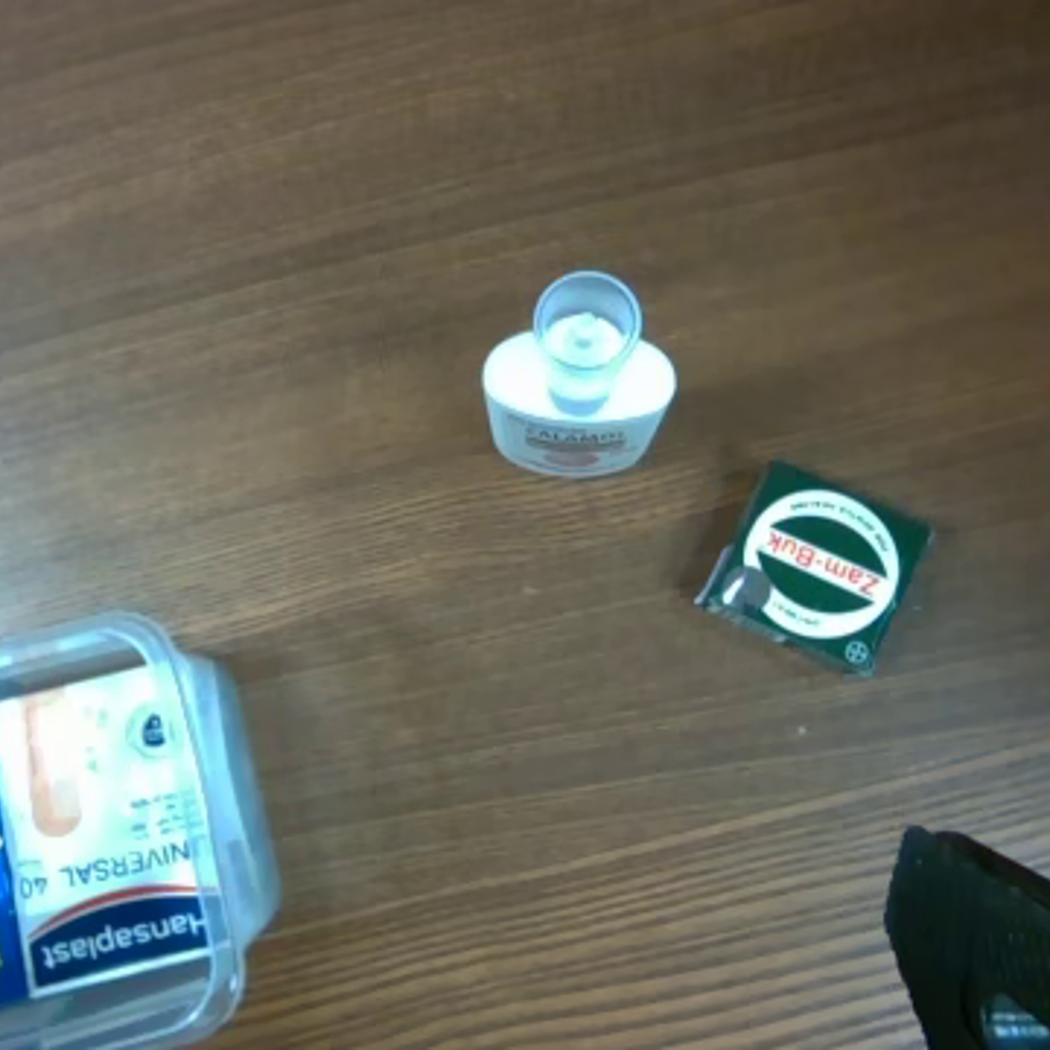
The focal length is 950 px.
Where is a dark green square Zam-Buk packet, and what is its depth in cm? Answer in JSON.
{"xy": [815, 567], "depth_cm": 35.6}
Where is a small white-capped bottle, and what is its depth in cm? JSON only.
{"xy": [576, 377], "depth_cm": 28.5}
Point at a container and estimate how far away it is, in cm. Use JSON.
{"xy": [161, 1007], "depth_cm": 36.2}
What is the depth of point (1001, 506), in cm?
38.3
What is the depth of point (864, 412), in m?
0.394
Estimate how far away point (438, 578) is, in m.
0.396
